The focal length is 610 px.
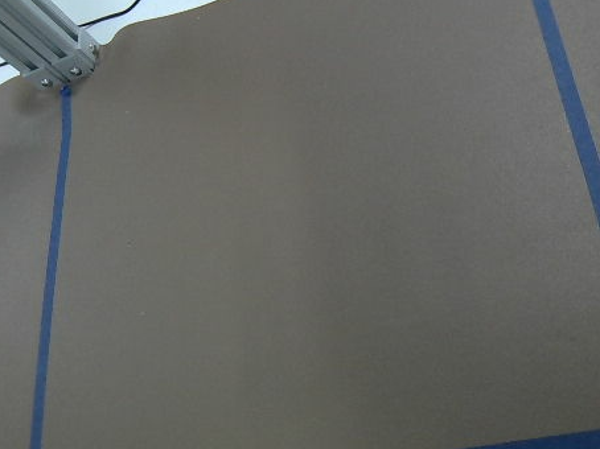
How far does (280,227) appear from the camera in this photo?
0.418m

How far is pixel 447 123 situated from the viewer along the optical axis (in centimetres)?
39.7

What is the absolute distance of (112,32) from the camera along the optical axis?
768 mm

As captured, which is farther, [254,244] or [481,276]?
[254,244]

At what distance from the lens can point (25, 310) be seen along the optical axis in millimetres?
485

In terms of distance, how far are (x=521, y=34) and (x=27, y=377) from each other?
16.75 inches

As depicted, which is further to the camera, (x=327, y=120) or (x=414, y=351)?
(x=327, y=120)

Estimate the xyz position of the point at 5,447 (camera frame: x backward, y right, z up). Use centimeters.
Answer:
(-43.9, -21.1, -16.0)

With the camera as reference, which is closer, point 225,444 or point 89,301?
point 225,444

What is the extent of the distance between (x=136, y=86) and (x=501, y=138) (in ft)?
1.038

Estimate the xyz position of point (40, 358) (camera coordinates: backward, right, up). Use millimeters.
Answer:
(-459, -194, -100)

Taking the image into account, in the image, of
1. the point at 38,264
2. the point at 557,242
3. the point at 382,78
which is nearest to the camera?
the point at 557,242

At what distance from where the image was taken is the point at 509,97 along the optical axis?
0.386 m

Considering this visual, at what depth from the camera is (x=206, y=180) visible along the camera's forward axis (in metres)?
0.462

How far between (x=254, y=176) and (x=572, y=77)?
22.0cm

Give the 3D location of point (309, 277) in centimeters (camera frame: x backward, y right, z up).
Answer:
(-39.3, 0.6, -3.5)

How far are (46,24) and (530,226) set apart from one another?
0.417 meters

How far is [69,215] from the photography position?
1.666 ft

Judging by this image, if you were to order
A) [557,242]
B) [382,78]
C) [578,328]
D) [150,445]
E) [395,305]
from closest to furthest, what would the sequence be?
[578,328], [557,242], [395,305], [150,445], [382,78]

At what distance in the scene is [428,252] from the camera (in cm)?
36.5

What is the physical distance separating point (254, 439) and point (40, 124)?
1.206 ft

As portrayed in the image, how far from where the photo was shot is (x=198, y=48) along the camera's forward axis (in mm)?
524

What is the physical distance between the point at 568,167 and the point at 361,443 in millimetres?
199
